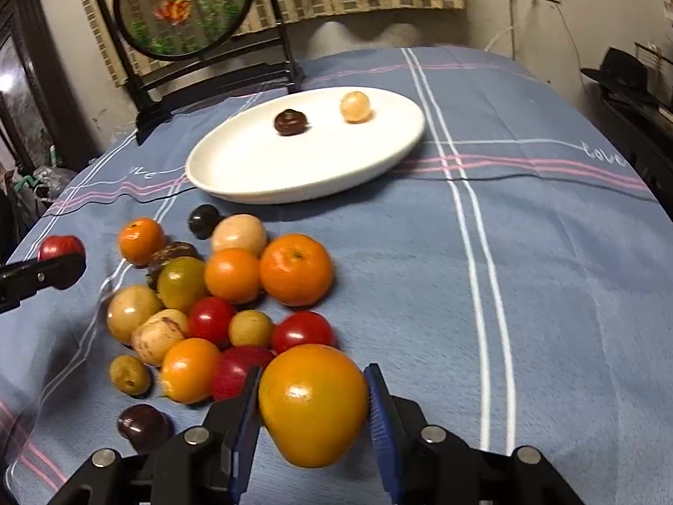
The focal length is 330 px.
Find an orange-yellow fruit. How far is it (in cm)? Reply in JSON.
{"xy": [313, 404], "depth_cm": 9.5}
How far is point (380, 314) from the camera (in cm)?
18.7
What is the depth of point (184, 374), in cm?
15.9
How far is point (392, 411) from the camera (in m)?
0.089
